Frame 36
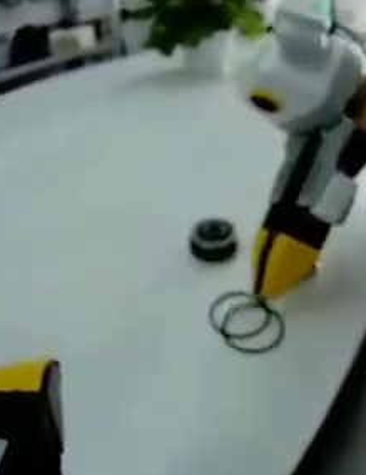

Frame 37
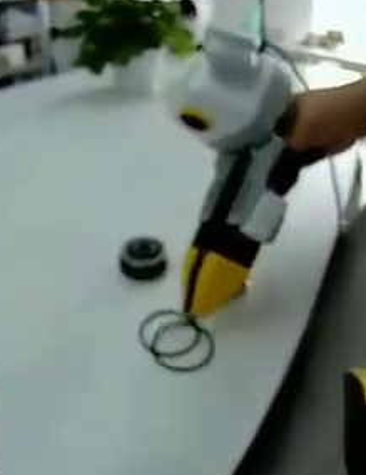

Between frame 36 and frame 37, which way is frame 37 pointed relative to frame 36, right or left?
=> right
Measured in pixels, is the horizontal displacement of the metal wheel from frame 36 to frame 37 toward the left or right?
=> left
